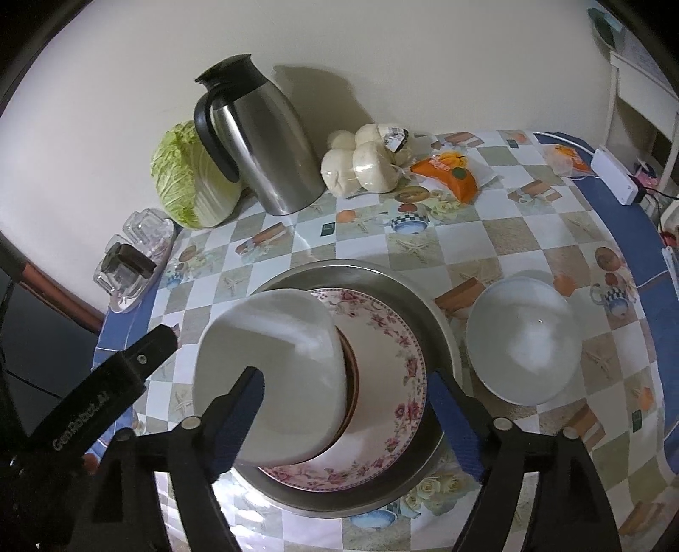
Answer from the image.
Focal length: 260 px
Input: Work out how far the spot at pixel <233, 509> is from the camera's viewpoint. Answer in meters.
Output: 0.214
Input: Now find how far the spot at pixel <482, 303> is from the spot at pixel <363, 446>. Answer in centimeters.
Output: 15.8
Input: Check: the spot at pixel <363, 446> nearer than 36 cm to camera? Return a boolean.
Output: True
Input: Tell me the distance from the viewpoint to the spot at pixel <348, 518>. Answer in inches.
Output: 7.4
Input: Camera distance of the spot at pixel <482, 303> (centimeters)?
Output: 20.7
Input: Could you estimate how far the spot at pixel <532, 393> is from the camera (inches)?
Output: 6.5
